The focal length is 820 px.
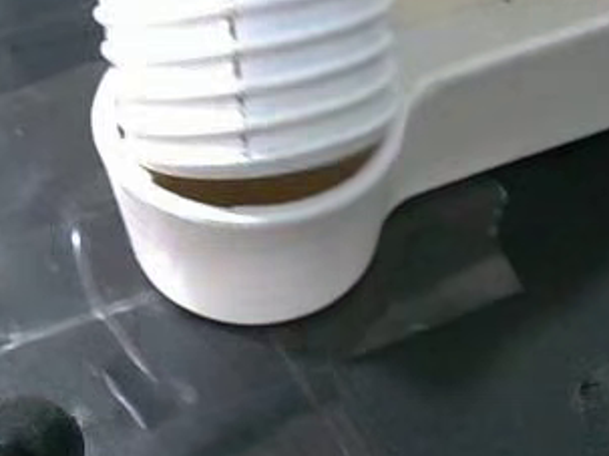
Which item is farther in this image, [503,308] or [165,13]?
[503,308]

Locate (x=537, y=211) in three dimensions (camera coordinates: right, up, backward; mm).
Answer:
(57, 3, -204)

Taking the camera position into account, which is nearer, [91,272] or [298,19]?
[298,19]

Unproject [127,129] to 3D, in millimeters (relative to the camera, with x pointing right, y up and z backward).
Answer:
(-33, 18, -155)

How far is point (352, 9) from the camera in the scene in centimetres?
13.7

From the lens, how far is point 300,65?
0.14 metres

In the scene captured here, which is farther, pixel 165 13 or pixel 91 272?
pixel 91 272

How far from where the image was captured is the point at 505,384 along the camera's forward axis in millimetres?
171

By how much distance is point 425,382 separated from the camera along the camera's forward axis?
17.2 cm

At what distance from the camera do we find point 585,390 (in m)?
0.10

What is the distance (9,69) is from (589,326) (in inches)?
6.80

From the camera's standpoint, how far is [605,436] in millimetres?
92

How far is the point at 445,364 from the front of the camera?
17.5 cm

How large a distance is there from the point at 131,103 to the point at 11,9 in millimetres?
129

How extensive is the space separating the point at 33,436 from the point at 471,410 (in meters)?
0.10

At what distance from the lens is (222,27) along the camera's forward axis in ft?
0.43

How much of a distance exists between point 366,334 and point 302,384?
0.02 m

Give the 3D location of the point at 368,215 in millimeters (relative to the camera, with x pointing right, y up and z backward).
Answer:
(13, 2, -173)

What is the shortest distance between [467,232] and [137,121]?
0.09m

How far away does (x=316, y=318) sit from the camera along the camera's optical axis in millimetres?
183

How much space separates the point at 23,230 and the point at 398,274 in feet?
0.30
